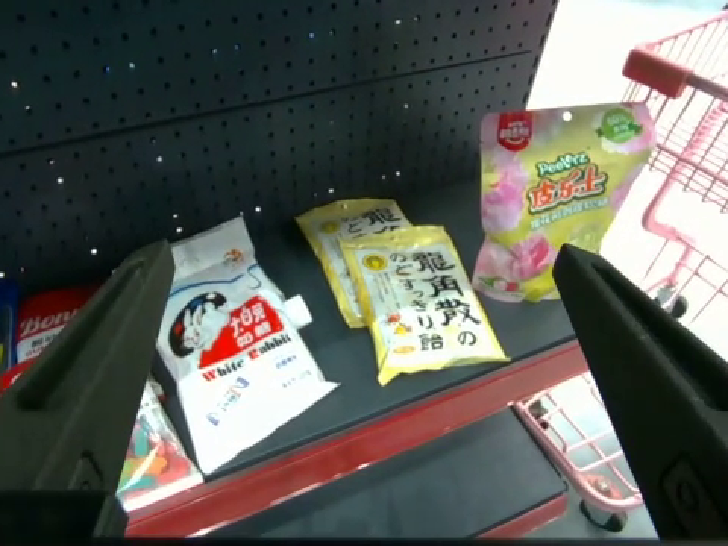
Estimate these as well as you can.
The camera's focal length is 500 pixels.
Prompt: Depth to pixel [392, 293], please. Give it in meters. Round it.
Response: 0.52 m

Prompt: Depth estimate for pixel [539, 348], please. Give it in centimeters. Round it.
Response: 52 cm

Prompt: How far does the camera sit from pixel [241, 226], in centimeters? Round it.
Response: 52 cm

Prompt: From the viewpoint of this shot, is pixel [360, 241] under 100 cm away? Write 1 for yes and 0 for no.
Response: 1

